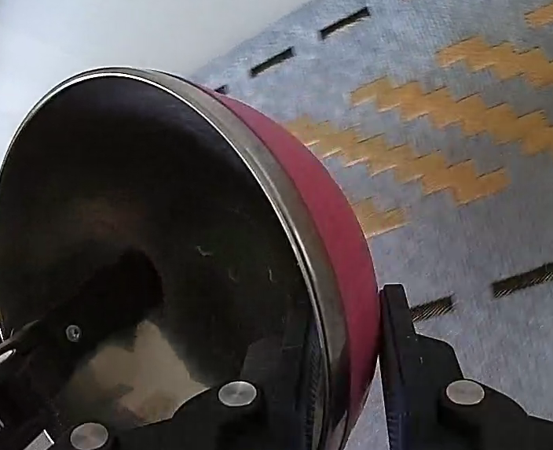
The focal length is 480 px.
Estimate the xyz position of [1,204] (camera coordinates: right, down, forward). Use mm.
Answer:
(-88, -4, 136)

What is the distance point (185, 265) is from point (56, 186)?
49 mm

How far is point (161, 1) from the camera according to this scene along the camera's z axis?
0.280 meters

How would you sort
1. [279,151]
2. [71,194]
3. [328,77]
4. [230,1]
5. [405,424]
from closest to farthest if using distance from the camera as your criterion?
[405,424], [279,151], [71,194], [328,77], [230,1]

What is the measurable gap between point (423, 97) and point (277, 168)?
109 millimetres

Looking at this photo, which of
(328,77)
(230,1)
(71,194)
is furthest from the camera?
(230,1)

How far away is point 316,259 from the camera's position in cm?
9.0

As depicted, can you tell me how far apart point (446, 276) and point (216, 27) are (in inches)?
6.95

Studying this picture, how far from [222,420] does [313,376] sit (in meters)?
0.022

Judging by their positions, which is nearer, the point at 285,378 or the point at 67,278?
the point at 285,378

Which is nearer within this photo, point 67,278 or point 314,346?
point 314,346

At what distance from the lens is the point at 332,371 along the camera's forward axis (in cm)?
8.7

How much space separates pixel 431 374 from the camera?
84 millimetres

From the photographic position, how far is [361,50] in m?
0.196

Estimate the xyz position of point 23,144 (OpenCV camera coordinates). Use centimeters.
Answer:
(-7.5, -2.1, 12.7)

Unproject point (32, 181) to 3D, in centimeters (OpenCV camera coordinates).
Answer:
(-7.5, -1.1, 13.5)

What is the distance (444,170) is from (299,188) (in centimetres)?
9.7

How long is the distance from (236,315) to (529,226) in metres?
0.104

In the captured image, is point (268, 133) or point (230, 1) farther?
point (230, 1)

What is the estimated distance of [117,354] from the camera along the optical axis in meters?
0.151

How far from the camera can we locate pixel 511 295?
0.502 ft

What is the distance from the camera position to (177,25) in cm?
26.7

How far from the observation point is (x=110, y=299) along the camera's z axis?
14.6cm
